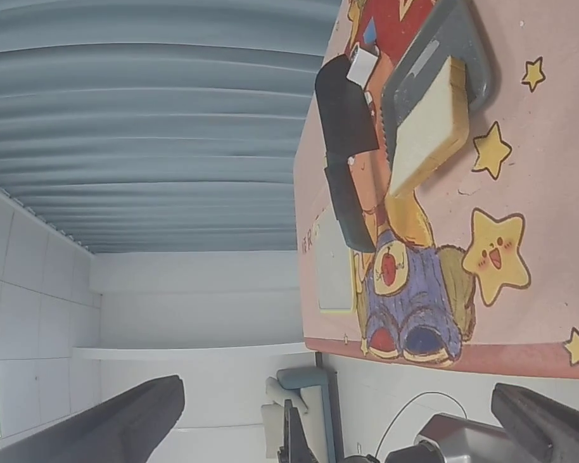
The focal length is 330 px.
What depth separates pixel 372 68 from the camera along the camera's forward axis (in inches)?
14.58

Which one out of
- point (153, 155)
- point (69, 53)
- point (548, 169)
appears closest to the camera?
point (548, 169)

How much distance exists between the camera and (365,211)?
1.408 ft

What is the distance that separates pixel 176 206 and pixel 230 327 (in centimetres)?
176.4

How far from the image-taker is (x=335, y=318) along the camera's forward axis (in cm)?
58.2

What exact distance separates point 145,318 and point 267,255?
165.9 centimetres

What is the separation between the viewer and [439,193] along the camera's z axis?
24.9 cm

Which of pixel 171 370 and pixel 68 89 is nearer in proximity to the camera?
pixel 68 89

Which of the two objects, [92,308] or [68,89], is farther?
[92,308]

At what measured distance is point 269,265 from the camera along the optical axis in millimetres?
3876

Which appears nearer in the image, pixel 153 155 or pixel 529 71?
pixel 529 71

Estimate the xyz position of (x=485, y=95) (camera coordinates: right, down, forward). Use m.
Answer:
(0.120, -0.086, 0.173)

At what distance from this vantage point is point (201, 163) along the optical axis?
201.2 cm

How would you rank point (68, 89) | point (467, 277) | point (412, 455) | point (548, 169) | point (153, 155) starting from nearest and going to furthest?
1. point (548, 169)
2. point (467, 277)
3. point (412, 455)
4. point (68, 89)
5. point (153, 155)

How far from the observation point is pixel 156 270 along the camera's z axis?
378.5cm

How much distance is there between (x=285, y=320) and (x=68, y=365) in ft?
8.047

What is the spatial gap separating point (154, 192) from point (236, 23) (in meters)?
1.573

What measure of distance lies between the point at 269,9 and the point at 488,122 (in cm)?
111.3

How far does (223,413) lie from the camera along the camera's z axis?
3670 millimetres

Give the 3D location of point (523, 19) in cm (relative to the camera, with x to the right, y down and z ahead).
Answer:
(13.4, -12.7, 14.1)

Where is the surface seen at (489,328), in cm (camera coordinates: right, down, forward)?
(13.1, 6.6, 18.8)

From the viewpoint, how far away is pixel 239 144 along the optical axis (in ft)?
6.000

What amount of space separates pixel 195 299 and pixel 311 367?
1567 mm
